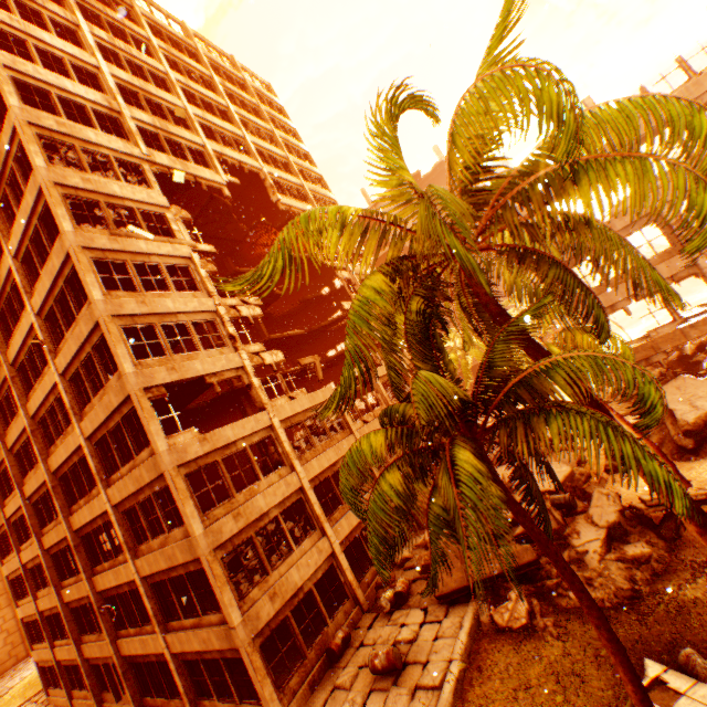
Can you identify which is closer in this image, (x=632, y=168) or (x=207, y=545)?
(x=632, y=168)

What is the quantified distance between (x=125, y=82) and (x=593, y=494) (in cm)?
3088

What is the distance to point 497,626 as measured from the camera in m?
10.5

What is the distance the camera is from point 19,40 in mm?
16016

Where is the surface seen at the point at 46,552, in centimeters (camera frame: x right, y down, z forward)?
(-1688, 1098, 1947)

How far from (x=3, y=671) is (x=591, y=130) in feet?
195

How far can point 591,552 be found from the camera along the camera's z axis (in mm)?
11805

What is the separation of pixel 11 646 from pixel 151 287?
1759 inches

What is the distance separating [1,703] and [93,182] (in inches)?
1554

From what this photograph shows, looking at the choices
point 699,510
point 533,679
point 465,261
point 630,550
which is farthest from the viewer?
point 630,550

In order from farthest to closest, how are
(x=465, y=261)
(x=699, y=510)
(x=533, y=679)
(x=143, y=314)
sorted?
(x=143, y=314) → (x=533, y=679) → (x=699, y=510) → (x=465, y=261)

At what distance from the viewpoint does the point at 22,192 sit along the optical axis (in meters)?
16.9

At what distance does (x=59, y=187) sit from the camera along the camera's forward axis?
45.6 feet

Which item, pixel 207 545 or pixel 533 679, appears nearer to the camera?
pixel 533 679

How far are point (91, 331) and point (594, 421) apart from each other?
51.6 feet

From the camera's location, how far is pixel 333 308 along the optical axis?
37.2 m

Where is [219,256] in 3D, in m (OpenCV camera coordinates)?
(-11.27, -8.12, 29.69)

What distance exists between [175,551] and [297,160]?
32.3 metres

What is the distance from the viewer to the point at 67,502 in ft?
56.2

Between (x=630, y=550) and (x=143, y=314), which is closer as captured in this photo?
(x=630, y=550)

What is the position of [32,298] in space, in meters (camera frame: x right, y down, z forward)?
(-14.30, -2.44, 15.75)

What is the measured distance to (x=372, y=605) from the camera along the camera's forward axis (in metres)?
15.2

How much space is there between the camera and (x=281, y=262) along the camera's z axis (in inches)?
234
